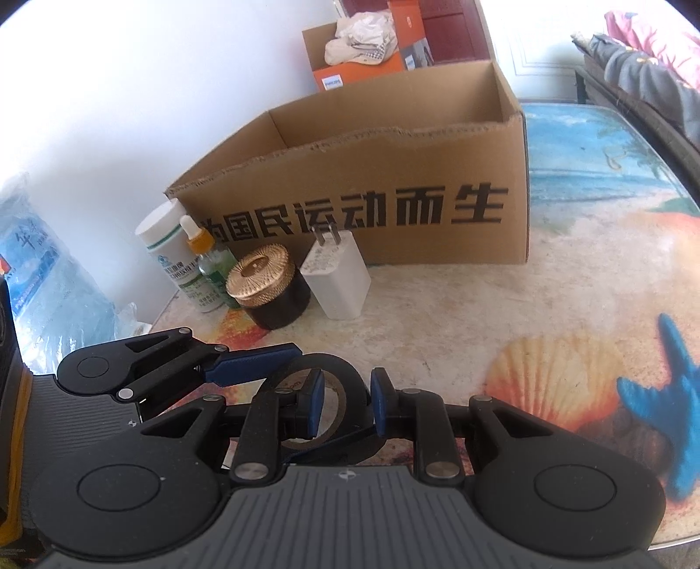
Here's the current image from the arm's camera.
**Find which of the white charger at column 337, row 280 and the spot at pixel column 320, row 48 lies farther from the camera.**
The spot at pixel column 320, row 48

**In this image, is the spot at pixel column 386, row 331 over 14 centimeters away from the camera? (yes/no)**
Yes

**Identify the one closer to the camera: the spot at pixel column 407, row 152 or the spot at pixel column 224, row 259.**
The spot at pixel column 407, row 152

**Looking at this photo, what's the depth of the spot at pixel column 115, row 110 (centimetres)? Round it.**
About 59 centimeters

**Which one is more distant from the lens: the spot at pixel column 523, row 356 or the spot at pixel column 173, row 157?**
The spot at pixel column 173, row 157

